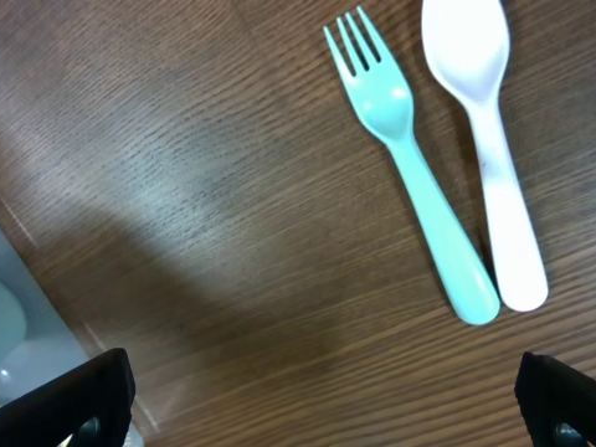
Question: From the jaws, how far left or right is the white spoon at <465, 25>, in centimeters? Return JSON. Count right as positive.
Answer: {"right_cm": 5.1}

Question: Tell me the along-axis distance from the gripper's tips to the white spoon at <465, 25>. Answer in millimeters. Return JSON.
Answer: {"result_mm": 107}

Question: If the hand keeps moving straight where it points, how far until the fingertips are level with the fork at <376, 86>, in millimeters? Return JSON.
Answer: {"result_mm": 112}

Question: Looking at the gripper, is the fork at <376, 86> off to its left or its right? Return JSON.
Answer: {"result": "right"}

